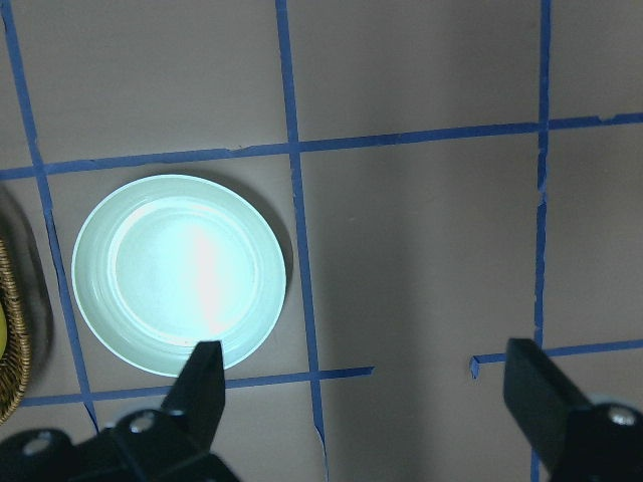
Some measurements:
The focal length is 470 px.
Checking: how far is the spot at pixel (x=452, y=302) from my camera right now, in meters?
0.480
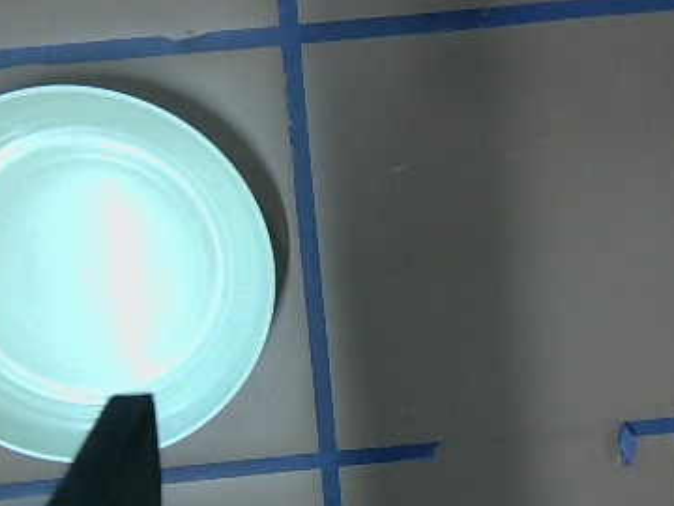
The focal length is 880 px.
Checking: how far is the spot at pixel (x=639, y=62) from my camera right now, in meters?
0.442
